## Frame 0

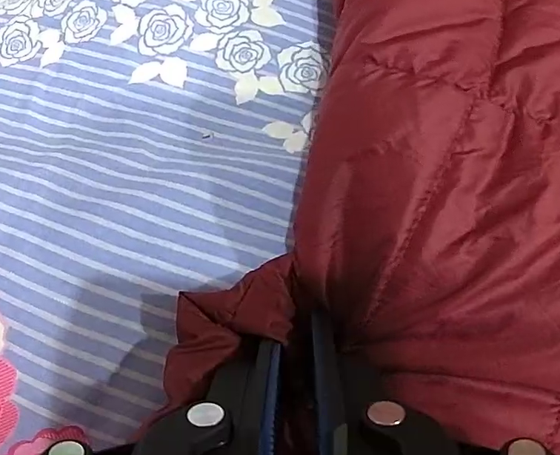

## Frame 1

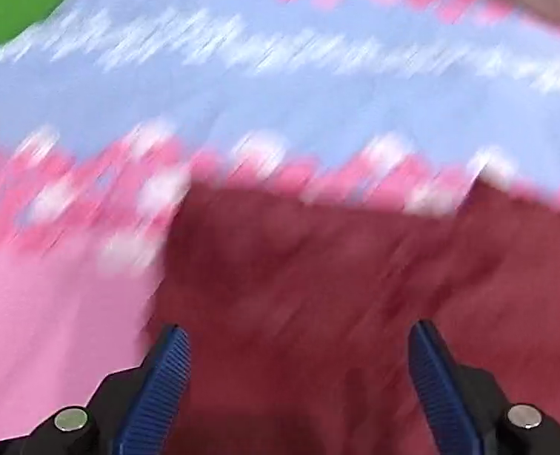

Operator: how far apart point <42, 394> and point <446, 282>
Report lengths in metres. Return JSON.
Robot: {"result_m": 0.206}
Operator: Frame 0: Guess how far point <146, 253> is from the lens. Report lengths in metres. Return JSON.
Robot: {"result_m": 0.127}
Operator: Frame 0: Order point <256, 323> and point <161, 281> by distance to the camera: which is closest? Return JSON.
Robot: {"result": "point <256, 323>"}
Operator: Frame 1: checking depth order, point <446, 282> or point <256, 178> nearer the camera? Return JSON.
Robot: {"result": "point <446, 282>"}
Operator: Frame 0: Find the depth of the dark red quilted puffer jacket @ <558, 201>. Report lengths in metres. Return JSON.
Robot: {"result_m": 0.095}
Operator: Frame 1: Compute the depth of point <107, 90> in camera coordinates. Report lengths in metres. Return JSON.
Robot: {"result_m": 0.365}
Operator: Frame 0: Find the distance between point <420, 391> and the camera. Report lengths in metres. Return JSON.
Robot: {"result_m": 0.088}
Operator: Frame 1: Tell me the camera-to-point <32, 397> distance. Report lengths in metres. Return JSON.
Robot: {"result_m": 0.196}
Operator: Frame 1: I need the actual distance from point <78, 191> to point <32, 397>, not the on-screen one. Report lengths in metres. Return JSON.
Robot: {"result_m": 0.154}
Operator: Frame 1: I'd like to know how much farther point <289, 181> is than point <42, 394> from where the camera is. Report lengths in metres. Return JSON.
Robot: {"result_m": 0.122}
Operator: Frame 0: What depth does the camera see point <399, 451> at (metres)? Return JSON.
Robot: {"result_m": 0.065}
